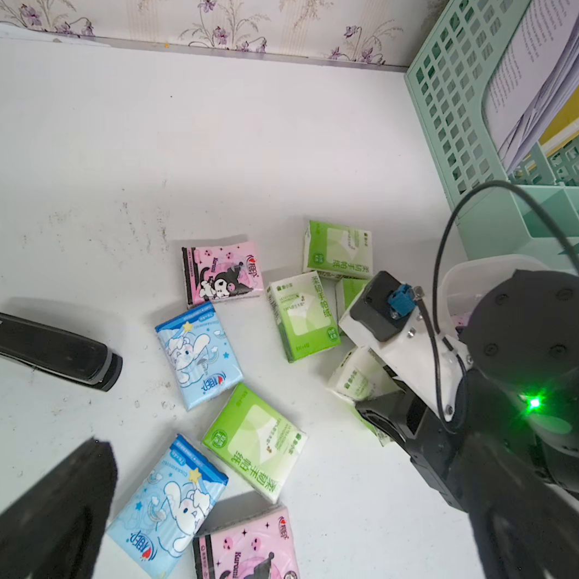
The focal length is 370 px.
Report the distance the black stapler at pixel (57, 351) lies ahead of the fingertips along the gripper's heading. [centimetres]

15.7

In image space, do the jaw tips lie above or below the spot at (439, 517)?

above

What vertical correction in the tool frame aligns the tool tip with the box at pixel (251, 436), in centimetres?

18.2 down

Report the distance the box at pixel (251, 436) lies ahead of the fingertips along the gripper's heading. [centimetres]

14.4

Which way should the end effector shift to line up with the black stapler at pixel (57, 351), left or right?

left

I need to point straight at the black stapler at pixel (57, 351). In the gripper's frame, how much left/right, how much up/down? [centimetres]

17.9 to the left, then 10.9 down

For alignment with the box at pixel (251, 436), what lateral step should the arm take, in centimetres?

3.2 to the left

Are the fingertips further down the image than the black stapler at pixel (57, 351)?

yes

